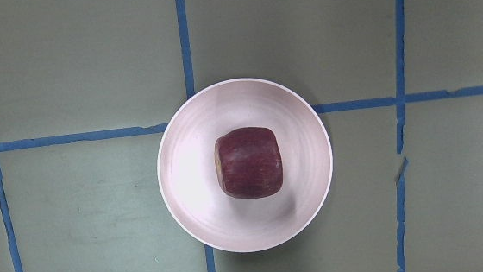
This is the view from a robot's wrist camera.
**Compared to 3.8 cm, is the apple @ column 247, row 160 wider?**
yes

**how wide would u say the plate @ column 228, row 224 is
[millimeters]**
192 mm

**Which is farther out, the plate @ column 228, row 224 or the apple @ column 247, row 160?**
the plate

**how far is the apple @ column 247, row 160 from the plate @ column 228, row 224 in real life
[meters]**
0.114 m

